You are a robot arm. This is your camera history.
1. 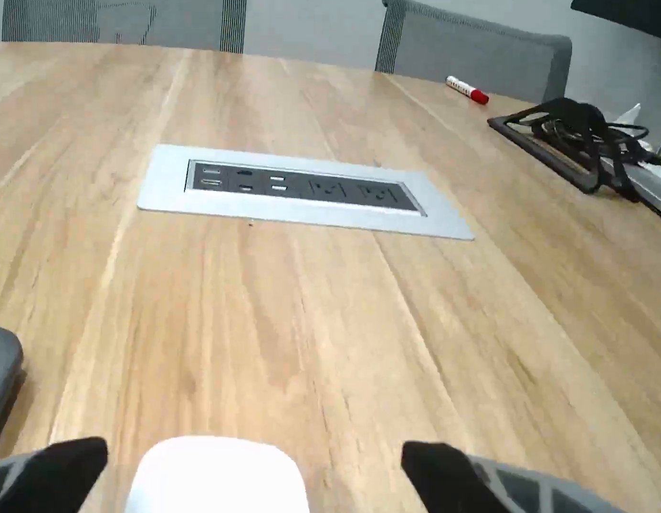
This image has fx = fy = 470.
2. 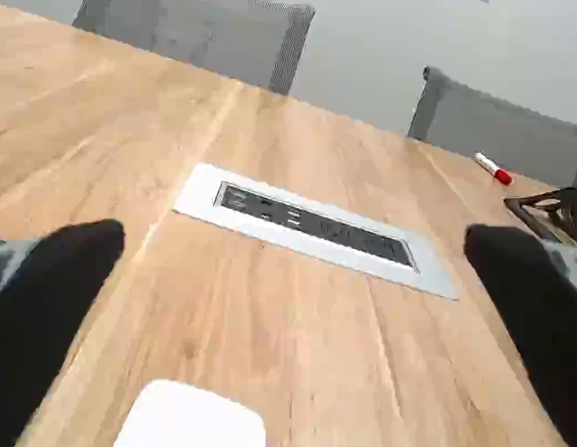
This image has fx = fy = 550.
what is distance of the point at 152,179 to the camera 0.472 m, roughly.
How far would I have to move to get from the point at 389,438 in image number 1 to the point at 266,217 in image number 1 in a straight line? Estimated: 0.185 m.
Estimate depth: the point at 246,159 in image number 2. Depth: 0.611 m.
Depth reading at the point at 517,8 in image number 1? Roughly 2.499 m from the viewpoint.
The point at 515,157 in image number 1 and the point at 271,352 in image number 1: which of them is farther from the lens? The point at 515,157 in image number 1 is farther.
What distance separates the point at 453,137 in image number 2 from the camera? 1.118 m, roughly.
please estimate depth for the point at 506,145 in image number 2 The point at 506,145 in image number 2 sits about 1.133 m away.
